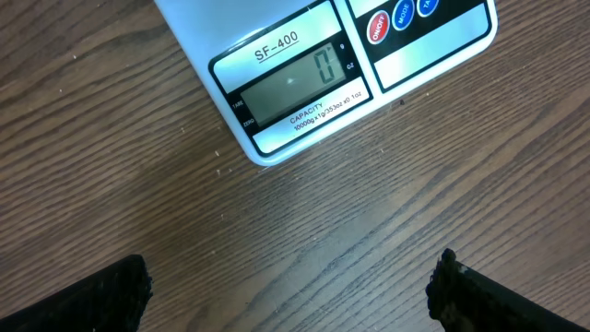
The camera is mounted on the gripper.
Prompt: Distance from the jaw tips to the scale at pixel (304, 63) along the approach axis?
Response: 8.5 centimetres

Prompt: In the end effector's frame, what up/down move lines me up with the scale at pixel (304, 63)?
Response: 5.3 centimetres up

